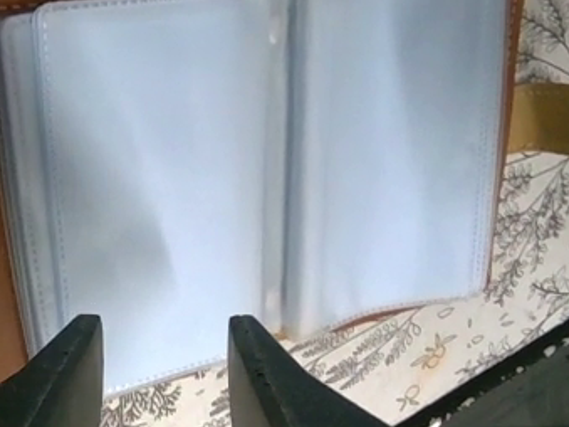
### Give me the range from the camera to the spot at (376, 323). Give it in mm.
235 millimeters

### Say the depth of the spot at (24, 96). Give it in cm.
13.6 centimeters

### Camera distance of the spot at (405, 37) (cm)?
18.9 centimeters

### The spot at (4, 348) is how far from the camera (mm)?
163 millimeters

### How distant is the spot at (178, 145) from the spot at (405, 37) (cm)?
6.6 centimeters

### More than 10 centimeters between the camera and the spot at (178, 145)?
Yes

